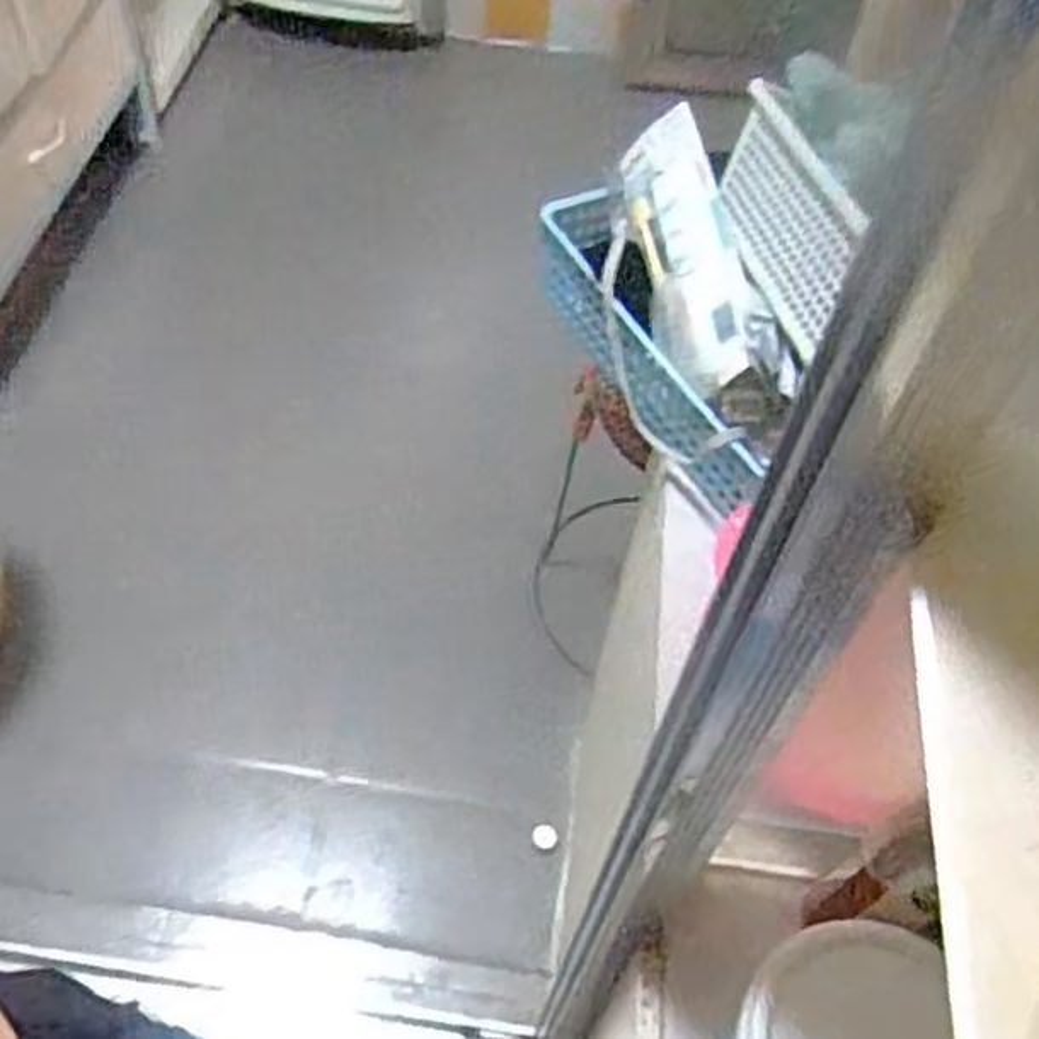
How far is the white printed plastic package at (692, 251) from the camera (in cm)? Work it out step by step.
Opposite edges: (654, 121), (717, 394)
Physical span ≈ 21.8 cm
Span in the image = √((717 - 654)² + (394 - 121)²) = 280 px
Focal length ≈ 1070 px
Depth = focal length · physical span / span in the image = 1070 · 21.8 / 280 = 83.3 cm
